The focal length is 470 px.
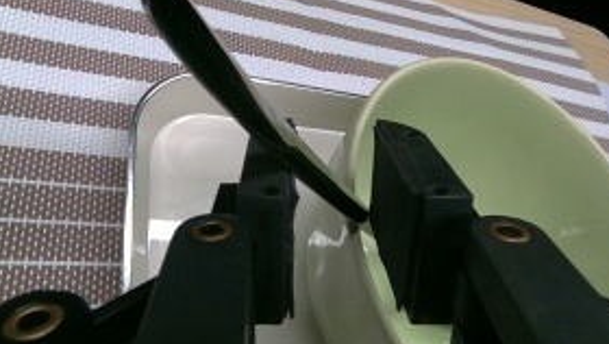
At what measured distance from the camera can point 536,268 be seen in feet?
0.219

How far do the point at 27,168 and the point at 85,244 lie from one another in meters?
0.031

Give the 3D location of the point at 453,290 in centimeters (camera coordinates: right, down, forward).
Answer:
(2.6, 2.1, 8.4)

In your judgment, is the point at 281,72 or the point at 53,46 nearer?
the point at 53,46

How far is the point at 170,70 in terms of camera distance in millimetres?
186

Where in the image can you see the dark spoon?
(214, 64)

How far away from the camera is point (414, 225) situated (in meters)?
0.082

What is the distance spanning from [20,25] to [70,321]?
0.147 meters

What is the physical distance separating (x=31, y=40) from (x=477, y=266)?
0.166 meters

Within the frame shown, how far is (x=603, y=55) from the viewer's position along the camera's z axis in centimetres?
42.7

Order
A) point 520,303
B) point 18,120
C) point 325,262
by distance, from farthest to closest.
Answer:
point 18,120, point 325,262, point 520,303

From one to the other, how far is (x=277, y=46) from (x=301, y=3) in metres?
0.039

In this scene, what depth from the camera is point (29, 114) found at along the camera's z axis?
154 mm

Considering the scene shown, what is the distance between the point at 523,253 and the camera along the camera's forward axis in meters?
0.070

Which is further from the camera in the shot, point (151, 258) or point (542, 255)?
point (151, 258)

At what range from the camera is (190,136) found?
6.84 inches

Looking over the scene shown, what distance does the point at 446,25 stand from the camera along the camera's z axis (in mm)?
288

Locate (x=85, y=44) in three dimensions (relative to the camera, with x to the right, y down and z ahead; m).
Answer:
(-0.082, -0.048, 0.174)
